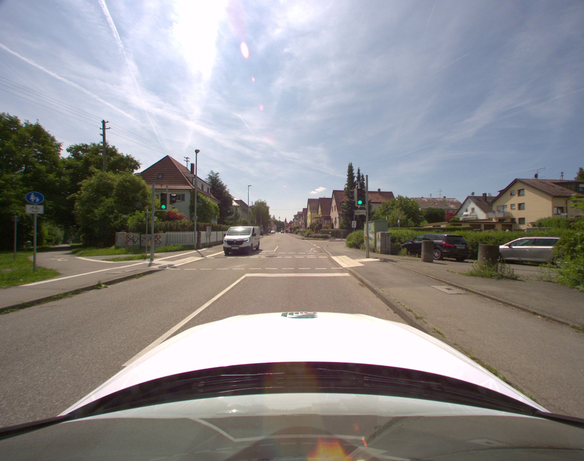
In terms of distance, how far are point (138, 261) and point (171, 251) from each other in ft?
15.9

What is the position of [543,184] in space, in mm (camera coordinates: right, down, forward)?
(45073, -8146, 39852)

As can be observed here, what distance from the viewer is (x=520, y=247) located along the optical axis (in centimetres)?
1122

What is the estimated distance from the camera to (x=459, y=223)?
4102 cm

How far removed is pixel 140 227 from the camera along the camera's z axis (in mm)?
17417

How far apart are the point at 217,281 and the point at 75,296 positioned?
344 cm

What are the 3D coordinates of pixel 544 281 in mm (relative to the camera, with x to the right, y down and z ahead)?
(7389, 1525, 6506)

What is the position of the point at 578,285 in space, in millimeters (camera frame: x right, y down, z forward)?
(6778, 1323, 5245)

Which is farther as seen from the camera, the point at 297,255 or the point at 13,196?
the point at 13,196

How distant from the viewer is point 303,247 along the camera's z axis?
2131 centimetres

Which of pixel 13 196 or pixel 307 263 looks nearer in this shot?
pixel 307 263

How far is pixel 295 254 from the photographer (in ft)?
49.6

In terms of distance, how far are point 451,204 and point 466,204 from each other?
13505 mm

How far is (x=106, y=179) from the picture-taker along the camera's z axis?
2315 centimetres

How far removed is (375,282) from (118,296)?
678cm

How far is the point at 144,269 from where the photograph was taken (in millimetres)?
9315

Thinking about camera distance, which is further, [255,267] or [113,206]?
[113,206]

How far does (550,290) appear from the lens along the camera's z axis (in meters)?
5.10

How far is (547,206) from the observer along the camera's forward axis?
37129 millimetres

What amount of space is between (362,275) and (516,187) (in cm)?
5381

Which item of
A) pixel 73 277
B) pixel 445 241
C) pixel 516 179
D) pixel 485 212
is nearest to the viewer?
pixel 73 277

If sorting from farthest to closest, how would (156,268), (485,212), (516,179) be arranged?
(485,212) → (516,179) → (156,268)

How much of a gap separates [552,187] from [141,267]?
60.6 meters
